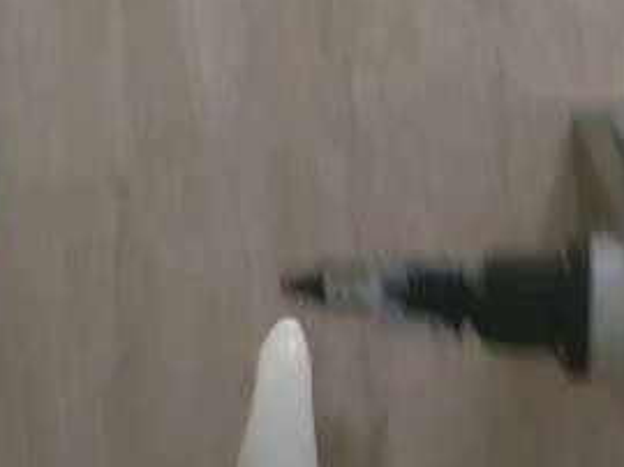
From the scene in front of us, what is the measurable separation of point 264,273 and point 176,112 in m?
0.12

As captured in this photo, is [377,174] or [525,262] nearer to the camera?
[525,262]

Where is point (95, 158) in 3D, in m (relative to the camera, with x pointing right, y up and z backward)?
(-0.186, 0.048, -0.632)

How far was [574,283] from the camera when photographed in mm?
471

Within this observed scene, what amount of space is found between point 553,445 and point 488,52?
24.8cm

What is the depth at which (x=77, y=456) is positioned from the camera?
0.65 meters

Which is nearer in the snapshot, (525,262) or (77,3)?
(525,262)

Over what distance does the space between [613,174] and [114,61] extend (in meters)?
0.39

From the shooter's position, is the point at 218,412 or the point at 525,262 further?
the point at 218,412

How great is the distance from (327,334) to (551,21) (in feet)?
0.84

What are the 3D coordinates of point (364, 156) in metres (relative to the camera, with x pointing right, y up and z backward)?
(0.040, 0.047, -0.623)

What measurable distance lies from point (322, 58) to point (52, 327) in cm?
29.0

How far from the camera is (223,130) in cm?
62.6

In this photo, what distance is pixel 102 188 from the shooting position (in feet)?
2.08

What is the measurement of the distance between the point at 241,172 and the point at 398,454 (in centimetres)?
22.3

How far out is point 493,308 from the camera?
0.48 m

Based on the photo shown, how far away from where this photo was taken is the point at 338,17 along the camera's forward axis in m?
0.61

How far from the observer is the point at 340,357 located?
0.64 m

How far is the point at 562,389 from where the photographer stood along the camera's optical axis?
0.63m

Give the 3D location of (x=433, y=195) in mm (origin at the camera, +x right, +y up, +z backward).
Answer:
(96, 23, -623)

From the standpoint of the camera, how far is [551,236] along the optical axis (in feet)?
2.04
